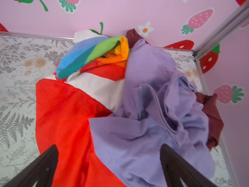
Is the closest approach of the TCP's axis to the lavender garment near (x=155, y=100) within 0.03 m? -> No
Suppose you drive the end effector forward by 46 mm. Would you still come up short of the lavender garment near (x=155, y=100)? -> Yes
